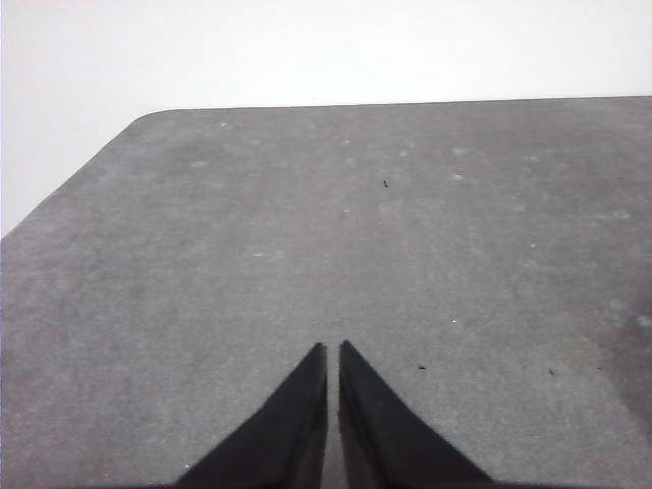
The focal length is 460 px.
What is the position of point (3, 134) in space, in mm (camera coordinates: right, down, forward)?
(-504, -168, 707)

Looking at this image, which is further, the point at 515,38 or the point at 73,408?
the point at 515,38

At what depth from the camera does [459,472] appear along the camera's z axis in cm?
6.9

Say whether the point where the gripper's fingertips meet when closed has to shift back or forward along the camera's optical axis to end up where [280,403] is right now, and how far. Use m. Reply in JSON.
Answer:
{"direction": "back", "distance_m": 0.033}

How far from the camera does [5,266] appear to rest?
0.369m

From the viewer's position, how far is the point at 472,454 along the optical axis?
22.3 cm

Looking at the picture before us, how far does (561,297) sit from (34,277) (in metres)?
0.388

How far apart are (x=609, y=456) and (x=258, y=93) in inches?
24.66

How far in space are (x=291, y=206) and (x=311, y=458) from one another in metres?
0.360

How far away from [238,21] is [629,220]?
537 millimetres

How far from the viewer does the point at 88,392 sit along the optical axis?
0.859 ft

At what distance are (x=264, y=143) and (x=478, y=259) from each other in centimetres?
33.6

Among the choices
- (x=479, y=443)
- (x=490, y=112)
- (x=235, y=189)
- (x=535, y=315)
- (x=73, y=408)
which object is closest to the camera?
(x=479, y=443)

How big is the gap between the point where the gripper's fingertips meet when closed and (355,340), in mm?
171

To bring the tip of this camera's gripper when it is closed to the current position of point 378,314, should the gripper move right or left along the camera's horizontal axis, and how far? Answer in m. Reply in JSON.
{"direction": "right", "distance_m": 0.029}

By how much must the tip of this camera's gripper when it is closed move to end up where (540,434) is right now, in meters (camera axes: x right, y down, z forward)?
(0.102, 0.065, 0.109)

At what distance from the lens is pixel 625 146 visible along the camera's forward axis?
546 millimetres

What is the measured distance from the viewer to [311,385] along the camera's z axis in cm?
9.7

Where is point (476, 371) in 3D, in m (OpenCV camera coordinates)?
(0.082, 0.073, 0.267)

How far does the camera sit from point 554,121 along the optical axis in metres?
0.620

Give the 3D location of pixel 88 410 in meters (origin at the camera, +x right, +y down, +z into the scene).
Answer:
(-0.133, 0.090, 0.252)

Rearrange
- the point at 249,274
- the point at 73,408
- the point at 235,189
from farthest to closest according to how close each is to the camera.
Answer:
the point at 235,189 → the point at 249,274 → the point at 73,408

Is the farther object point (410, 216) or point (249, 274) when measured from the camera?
point (410, 216)

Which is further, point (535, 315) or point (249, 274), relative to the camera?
point (249, 274)

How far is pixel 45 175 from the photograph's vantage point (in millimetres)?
746

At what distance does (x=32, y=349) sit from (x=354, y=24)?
1.838 feet

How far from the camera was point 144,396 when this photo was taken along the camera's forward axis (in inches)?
10.18
